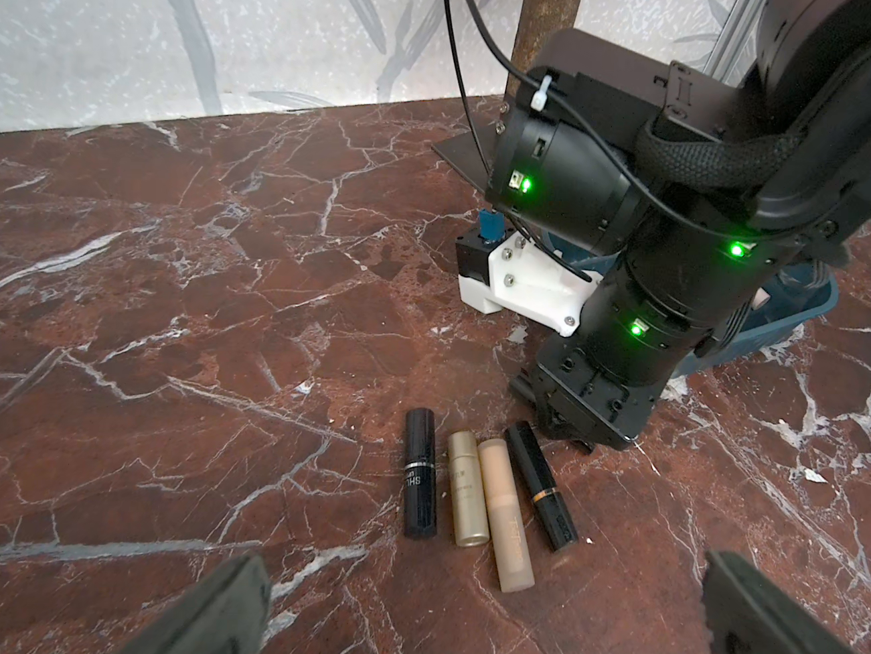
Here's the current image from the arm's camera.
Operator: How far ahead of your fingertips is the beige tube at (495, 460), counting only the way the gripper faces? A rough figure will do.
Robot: 16 cm
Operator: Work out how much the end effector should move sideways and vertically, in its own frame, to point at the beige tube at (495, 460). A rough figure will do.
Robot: Right 1 cm, down 12 cm
